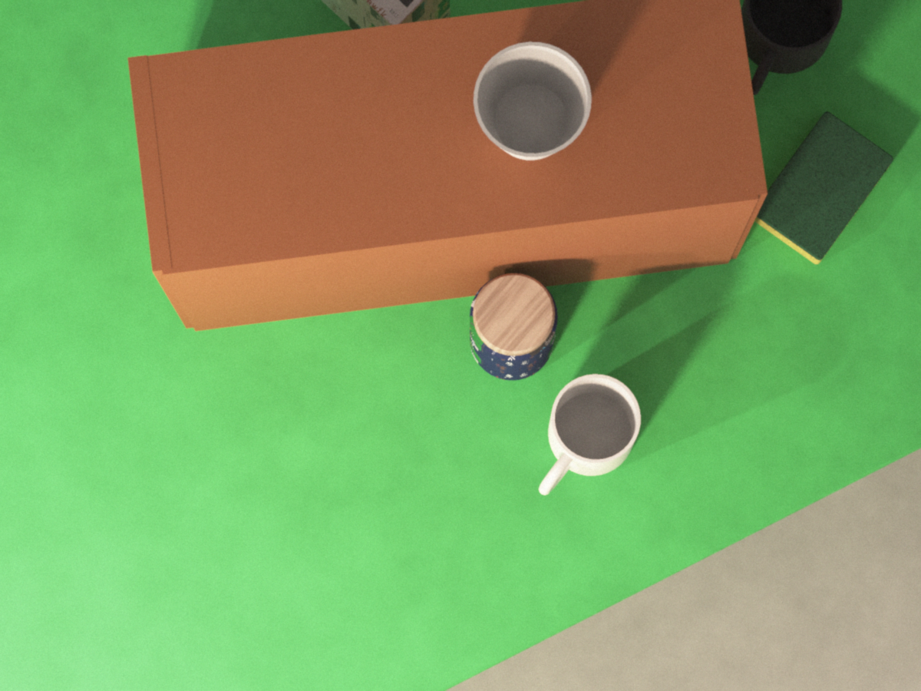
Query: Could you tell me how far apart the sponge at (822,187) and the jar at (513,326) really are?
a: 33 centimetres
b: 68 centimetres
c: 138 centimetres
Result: a
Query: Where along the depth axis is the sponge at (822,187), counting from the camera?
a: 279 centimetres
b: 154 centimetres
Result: a
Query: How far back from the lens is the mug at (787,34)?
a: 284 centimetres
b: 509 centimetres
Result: a
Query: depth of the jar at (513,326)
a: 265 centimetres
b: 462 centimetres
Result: a
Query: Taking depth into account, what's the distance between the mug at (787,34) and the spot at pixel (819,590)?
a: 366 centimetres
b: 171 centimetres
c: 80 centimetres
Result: c
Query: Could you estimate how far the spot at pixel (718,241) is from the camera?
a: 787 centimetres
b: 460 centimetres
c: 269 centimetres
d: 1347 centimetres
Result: c
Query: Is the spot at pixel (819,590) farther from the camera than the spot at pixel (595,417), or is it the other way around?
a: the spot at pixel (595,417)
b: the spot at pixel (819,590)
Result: b
